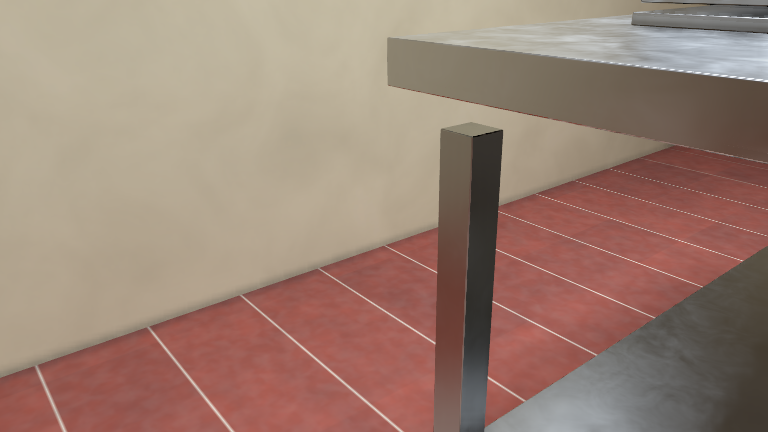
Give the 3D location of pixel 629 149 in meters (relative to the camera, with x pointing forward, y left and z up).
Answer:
(3.261, -1.322, 0.358)

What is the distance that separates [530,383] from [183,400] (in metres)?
0.87

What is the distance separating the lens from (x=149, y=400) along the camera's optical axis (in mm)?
1490

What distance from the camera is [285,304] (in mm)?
1914

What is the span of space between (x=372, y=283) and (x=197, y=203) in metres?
0.63

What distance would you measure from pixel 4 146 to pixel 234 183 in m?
0.61

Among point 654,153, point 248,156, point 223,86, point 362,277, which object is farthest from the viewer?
point 654,153

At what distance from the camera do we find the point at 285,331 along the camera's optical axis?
1.77 meters

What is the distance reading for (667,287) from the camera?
198.7cm

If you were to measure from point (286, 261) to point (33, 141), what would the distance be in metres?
0.85

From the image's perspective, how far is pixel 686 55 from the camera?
466 millimetres

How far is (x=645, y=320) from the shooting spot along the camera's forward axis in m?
1.80

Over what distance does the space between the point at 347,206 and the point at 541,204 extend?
100.1 centimetres

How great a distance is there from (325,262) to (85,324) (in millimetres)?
795

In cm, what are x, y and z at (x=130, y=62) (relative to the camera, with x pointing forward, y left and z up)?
(155.9, 65.3, 39.5)

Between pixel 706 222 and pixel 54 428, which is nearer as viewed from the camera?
pixel 54 428

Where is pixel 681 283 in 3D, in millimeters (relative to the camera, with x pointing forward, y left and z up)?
(2011, -989, -224)

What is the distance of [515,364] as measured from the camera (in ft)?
5.28

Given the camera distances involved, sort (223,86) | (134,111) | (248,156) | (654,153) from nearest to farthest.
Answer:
(134,111)
(223,86)
(248,156)
(654,153)

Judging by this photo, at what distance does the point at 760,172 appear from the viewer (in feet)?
10.13

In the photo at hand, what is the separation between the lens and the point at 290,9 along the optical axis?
70.66 inches

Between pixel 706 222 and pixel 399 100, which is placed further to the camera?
pixel 706 222

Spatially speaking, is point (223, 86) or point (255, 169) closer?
point (223, 86)
